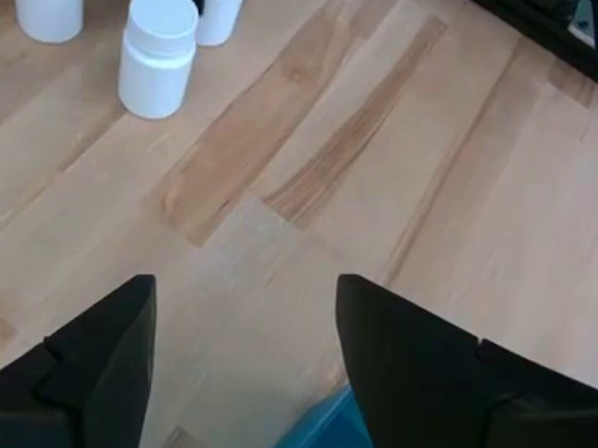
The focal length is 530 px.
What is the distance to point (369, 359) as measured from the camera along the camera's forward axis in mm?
92

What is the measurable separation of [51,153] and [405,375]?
262 mm

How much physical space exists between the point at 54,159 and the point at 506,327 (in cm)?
28.5

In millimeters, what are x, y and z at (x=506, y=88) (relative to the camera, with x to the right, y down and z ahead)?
(156, -105, 437)

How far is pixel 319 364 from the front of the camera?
290 mm

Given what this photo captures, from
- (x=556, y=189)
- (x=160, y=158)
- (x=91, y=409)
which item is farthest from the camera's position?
(x=556, y=189)

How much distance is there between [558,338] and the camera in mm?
354

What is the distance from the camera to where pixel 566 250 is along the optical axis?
38.7cm

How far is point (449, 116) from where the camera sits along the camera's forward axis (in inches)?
15.87

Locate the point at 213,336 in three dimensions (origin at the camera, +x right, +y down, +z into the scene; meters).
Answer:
(-0.045, 0.059, 0.275)

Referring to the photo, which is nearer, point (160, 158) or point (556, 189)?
point (160, 158)

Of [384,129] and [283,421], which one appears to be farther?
[384,129]

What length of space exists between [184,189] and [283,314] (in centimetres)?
9.1

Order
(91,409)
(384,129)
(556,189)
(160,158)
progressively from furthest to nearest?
(556,189)
(384,129)
(160,158)
(91,409)

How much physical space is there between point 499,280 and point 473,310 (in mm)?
31

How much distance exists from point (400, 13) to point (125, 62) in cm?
24.4

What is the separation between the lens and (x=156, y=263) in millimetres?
279

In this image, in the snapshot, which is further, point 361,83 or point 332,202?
point 361,83

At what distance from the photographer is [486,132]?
40.8 centimetres

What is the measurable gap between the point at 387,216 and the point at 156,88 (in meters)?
0.163

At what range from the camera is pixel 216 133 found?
1.072 ft

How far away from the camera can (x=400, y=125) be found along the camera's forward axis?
0.383 meters

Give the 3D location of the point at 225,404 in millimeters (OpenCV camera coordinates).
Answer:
(-38, 90, 263)
